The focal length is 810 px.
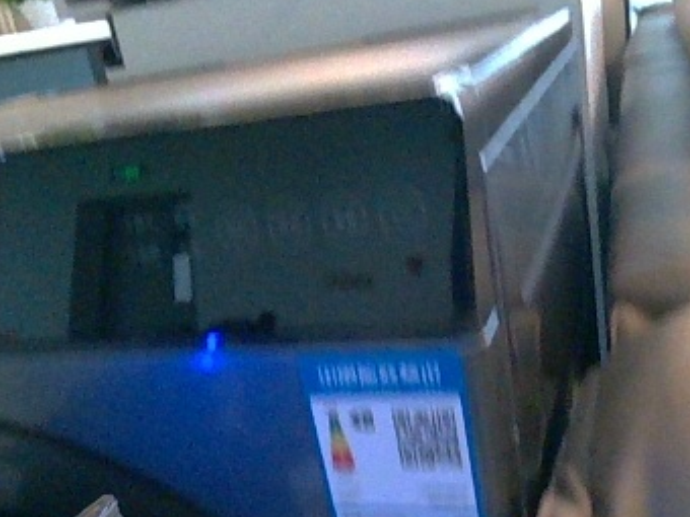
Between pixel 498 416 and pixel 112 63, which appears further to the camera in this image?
pixel 112 63

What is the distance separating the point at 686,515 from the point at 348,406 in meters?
0.145

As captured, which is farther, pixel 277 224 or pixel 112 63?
pixel 112 63

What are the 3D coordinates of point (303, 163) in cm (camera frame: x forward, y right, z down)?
(30.2, -1.5, -3.5)

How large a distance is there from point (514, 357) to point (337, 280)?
8.5cm

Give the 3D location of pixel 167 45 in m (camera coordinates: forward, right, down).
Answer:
(0.911, -0.193, -0.231)

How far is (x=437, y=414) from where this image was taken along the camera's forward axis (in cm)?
30.2

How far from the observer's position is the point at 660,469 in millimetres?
326

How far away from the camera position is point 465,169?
0.284 meters

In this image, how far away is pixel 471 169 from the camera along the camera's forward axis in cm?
28.9

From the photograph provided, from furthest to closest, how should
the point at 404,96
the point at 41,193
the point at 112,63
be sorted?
the point at 112,63 > the point at 41,193 > the point at 404,96

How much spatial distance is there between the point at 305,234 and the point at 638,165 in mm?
611

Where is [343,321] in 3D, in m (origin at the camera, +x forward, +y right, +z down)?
(0.307, 0.000, 0.024)

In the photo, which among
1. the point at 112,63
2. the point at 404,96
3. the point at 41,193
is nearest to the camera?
the point at 404,96

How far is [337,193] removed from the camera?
299mm

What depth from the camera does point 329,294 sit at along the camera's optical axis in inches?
12.09

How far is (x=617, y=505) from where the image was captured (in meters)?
0.326

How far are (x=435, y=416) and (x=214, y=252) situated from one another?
10.8 centimetres

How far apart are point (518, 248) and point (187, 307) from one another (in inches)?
5.77

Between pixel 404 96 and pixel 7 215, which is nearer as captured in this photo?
pixel 404 96

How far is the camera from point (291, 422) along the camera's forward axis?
32.7 centimetres

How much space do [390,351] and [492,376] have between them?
4.0 cm

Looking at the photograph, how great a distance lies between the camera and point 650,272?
54.7 cm
